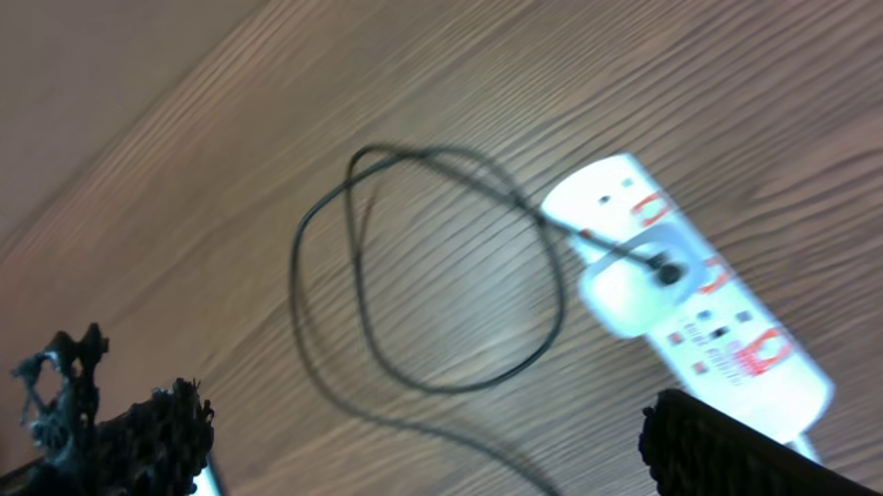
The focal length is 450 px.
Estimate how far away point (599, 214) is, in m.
0.298
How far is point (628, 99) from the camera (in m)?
0.320
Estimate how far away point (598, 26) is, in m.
0.328
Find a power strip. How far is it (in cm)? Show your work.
Location: (731, 352)
Edge pixels: (656, 349), (738, 277)
Apparent size = √((738 − 656)² + (349 − 277)²) = 109 px
Actual size ≈ 6.7 cm
Distance from the camera = focal length × actual size / apparent size = 450 × 6.7 / 109 = 27.7 cm
